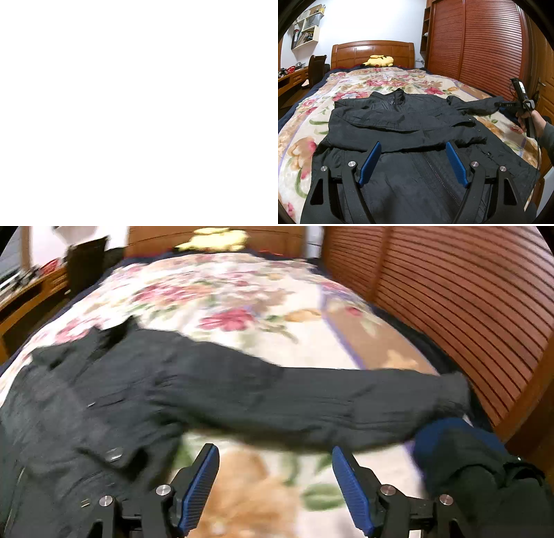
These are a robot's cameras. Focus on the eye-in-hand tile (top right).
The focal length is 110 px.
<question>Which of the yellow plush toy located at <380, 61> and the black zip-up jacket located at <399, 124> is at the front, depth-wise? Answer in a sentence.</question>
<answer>I'd say the black zip-up jacket.</answer>
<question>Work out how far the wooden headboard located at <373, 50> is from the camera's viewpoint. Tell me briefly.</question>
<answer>1.287 m or so.</answer>
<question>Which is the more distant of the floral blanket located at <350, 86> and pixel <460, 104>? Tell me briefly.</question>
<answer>Probably the floral blanket located at <350, 86>.</answer>
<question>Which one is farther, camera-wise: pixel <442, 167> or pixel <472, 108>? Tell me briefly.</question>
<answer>Pixel <472, 108>, by depth.</answer>
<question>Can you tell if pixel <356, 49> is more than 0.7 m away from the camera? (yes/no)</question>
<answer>Yes</answer>
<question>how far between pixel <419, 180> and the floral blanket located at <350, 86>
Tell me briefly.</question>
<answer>Close to 0.724 m.</answer>
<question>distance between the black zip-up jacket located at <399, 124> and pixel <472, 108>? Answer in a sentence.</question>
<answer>That's roughly 0.314 m.</answer>
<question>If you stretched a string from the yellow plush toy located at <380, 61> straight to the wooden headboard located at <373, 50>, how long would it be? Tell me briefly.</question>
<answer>About 0.291 m, straight-line.</answer>
